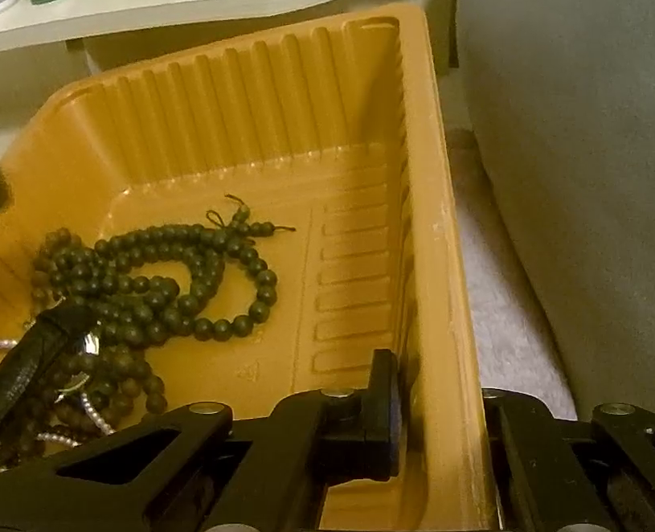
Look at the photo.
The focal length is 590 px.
Input: The point at column 206, row 441 and the point at column 280, row 116: how much farther off is the second one, in millimetres?
Output: 220 mm
Input: How do the point at column 562, row 411 and the point at column 356, row 200 compare, which is closer to the camera?
Output: The point at column 562, row 411
Input: How much farther from the viewer is the point at column 210, row 40 than the point at column 159, row 321, in millimetres?
Output: 90 mm
Input: Tell me how far into the scene the point at column 90, row 96 sits, measured from the camera. (in millimetres)
Output: 303 mm
